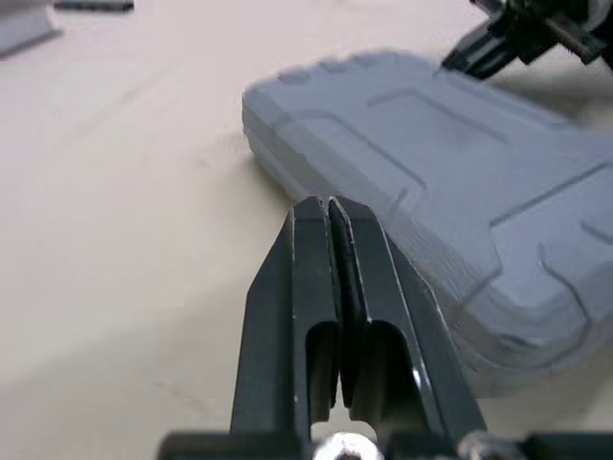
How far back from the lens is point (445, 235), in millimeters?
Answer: 110mm
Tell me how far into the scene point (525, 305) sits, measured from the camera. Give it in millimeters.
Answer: 94mm
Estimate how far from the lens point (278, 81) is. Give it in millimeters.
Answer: 210mm
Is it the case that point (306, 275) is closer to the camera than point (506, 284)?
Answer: Yep
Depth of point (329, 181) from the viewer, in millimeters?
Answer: 143mm
